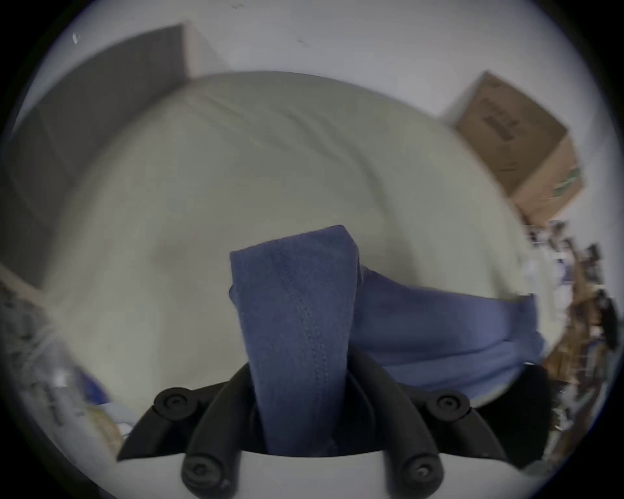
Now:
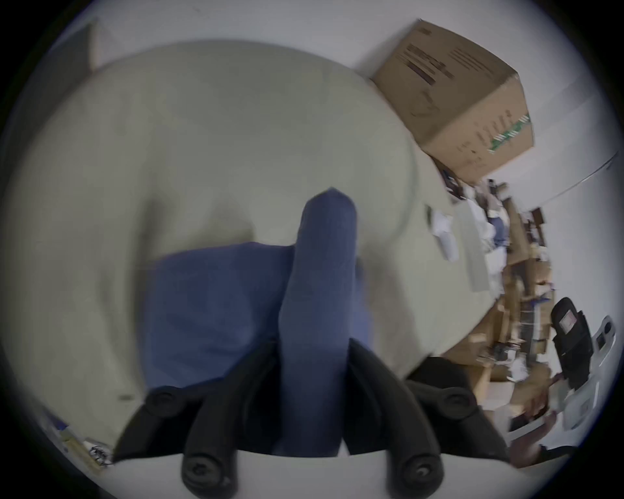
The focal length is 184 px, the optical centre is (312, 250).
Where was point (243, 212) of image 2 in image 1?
[459, 255]
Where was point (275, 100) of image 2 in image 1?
[435, 166]
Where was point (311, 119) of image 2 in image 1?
[460, 186]
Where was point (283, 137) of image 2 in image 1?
[456, 202]
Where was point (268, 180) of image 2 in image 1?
[462, 235]
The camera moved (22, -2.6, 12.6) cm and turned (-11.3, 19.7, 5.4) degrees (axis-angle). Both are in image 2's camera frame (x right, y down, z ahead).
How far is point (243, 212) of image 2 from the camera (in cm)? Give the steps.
In image 1: (459, 255)
Lens distortion: too large to triangulate
Estimated depth ~ 18.3 cm
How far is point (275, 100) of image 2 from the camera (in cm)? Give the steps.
In image 1: (435, 166)
Lens distortion: too large to triangulate
Estimated depth ~ 26.5 cm
